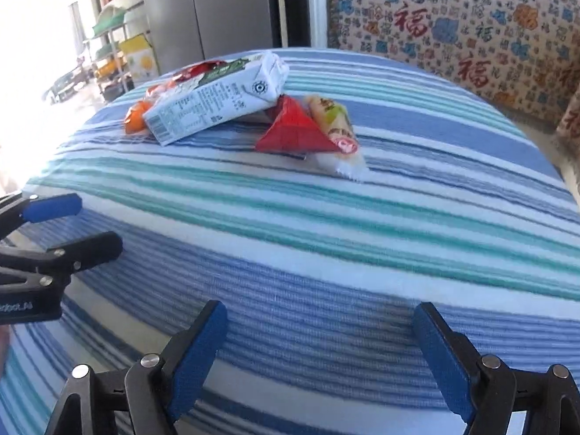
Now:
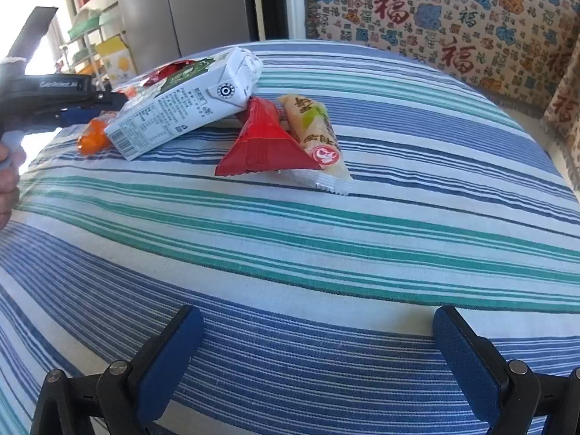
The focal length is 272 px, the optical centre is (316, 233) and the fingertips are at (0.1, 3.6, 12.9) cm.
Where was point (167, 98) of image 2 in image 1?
[206, 90]
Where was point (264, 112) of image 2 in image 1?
[295, 106]
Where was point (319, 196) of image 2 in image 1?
[338, 182]
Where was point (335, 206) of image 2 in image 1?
[352, 191]
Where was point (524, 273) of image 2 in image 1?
[520, 259]
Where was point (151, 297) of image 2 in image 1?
[183, 258]
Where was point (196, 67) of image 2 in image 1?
[232, 66]
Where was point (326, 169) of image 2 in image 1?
[346, 158]
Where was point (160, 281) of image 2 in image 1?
[191, 245]
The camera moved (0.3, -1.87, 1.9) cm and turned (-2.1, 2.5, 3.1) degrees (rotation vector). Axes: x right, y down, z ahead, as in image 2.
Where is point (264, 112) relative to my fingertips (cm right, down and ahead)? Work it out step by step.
Match in image 1: (295, 106)
Lens distortion: too large to triangulate
Depth ≈ 14.0 cm
Right of the camera ≈ -2.9 cm
Down from the camera ≈ -6.8 cm
Offset = (right, down, depth) - fingertips = (-2.9, -6.8, 14.0) - (0.1, 3.6, 12.9) = (-3.0, -10.4, 1.1) cm
Between the fingers? no
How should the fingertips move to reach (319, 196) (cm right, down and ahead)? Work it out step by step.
Match in image 1: (338, 182)
Lens distortion: small
Without the rotation = (338, 182) rotated by (2.1, -2.5, -3.1) degrees = (323, 171)
Disparity in y = 171 - 196 = -25 px
Pixels from centre = 171 - 233 = -62 px
Depth = (focal length · move down - pixels from centre · move ahead) / disparity = (272 · (-1.87) - (-62) · 1.9) / (-25) = (-508.64 - (-117.8)) / (-25) = -390.84 / (-25) = 15.6 cm
Right of the camera = (x - centre x) · depth / focal length = (319 - 316) · 15.6 / 272 = 0.2 cm
Down from the camera = (y - centre y) · depth / focal length = (196 - 233) · 15.6 / 272 = -2.1 cm
Offset = (right, down, depth) - fingertips = (0.2, -2.1, 15.6) - (0.1, 3.6, 12.9) = (0.1, -5.7, 2.7) cm
Between the fingers? no
